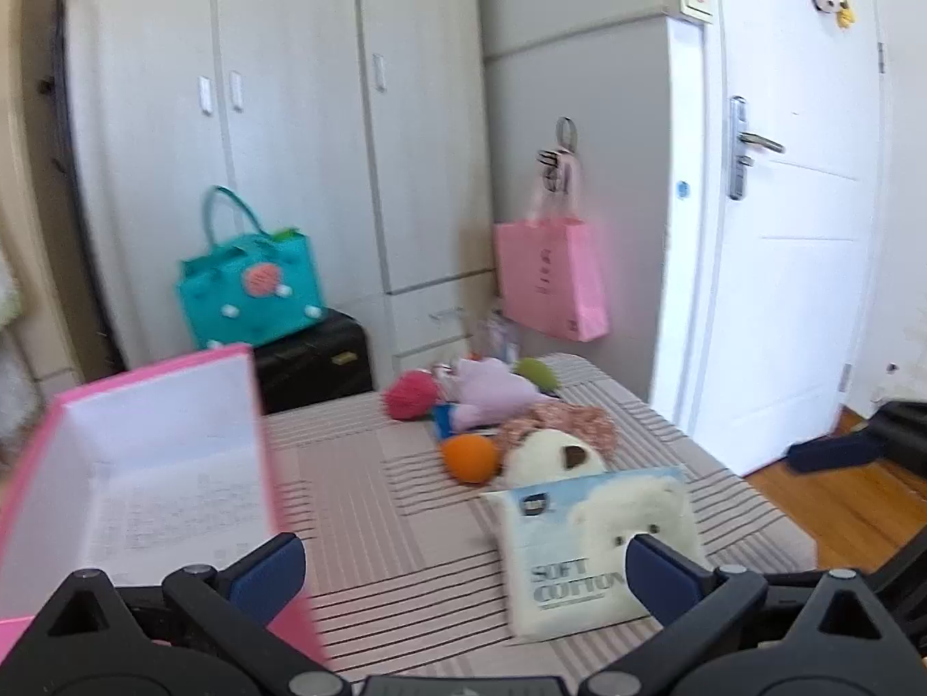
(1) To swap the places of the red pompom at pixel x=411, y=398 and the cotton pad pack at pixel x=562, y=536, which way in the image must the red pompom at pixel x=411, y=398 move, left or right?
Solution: right
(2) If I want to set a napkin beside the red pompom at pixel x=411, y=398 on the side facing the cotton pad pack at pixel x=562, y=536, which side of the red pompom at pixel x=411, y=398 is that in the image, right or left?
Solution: right
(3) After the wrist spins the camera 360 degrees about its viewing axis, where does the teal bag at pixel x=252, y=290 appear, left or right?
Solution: left
